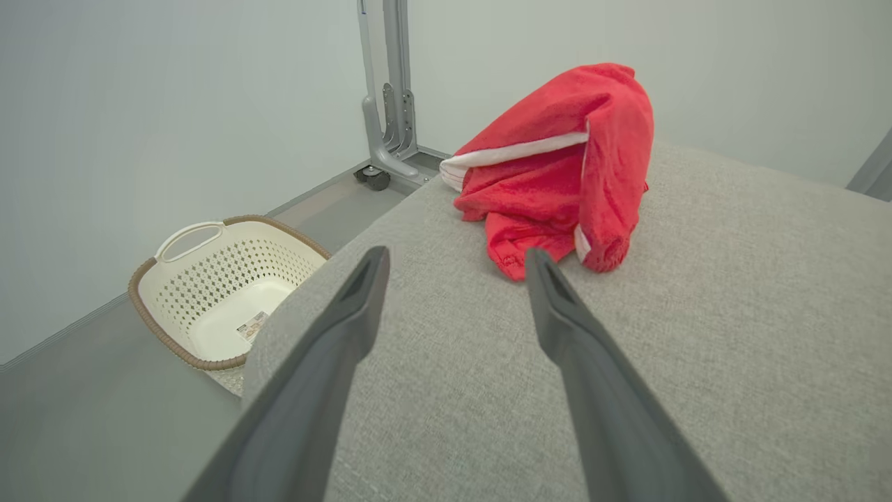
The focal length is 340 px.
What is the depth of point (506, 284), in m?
0.237
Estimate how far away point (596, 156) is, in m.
0.182
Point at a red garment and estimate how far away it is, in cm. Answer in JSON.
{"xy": [546, 173], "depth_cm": 24.1}
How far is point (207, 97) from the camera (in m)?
0.586
